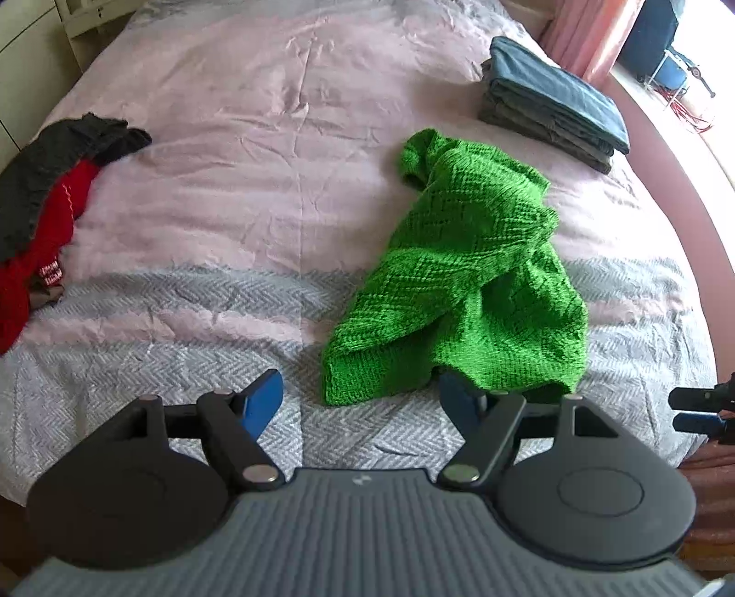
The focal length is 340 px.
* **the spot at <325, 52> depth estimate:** 621 millimeters
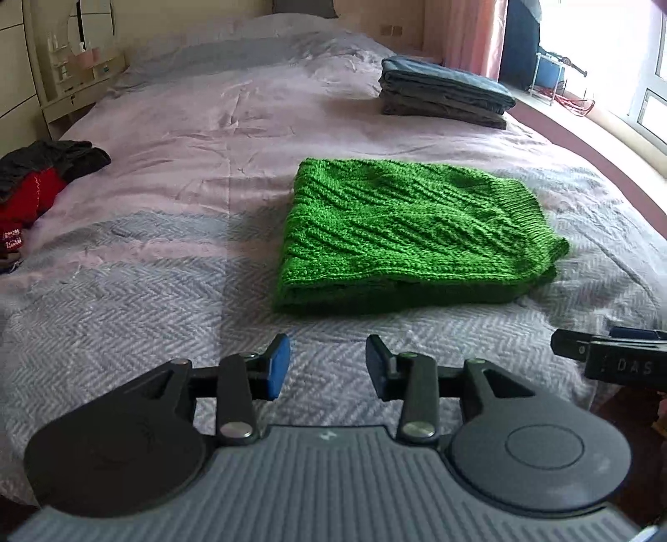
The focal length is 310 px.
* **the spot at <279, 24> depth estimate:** 1284 millimeters
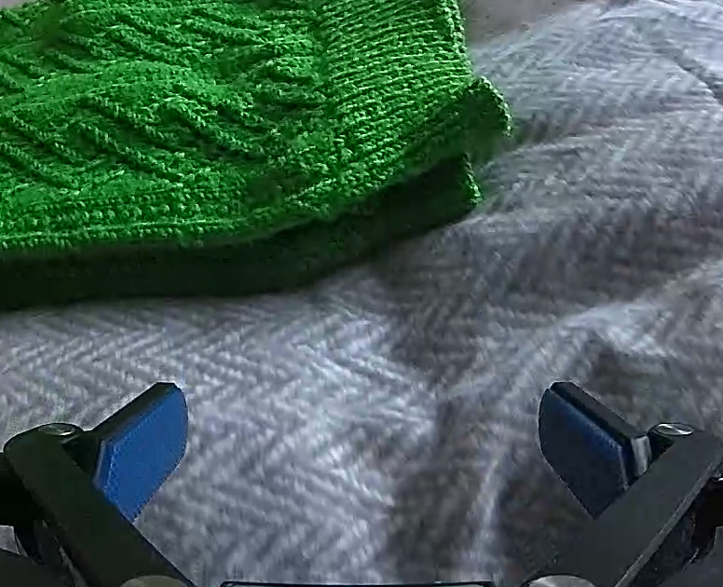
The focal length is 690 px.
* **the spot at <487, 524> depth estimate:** 155 millimeters
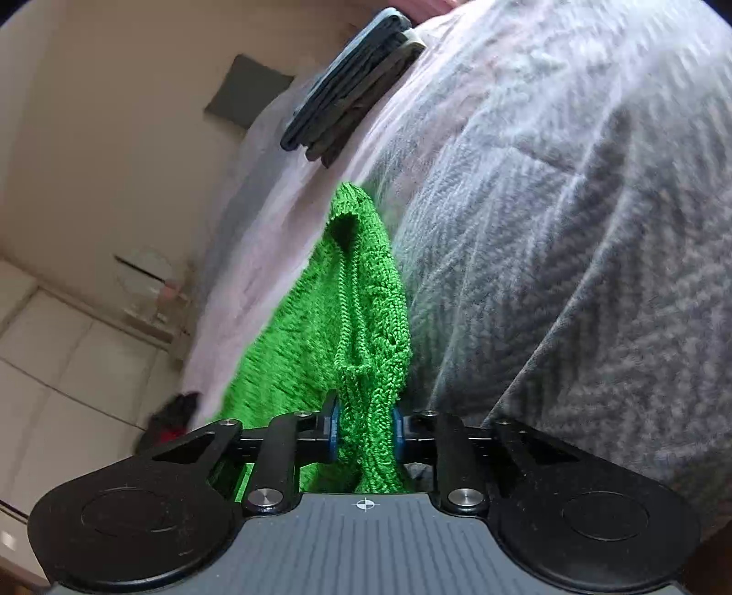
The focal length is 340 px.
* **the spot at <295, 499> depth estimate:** 58 millimeters
